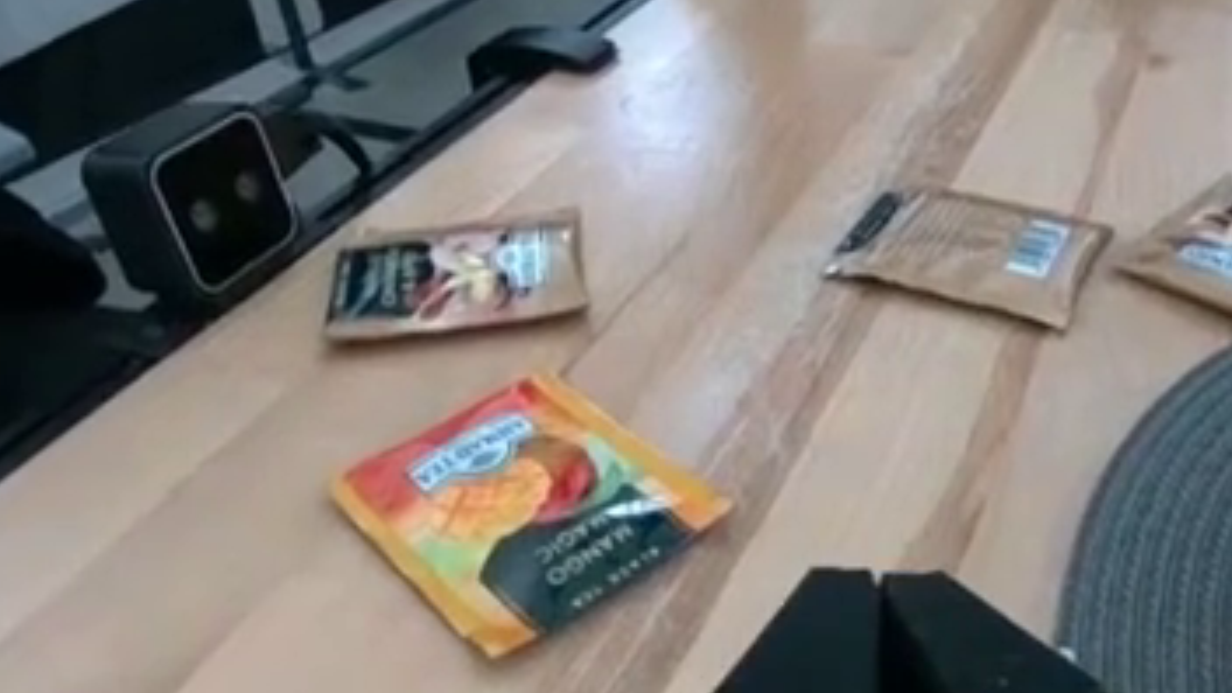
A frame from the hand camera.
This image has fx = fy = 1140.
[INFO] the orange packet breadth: 2.5 inches
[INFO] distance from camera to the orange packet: 10.4 inches
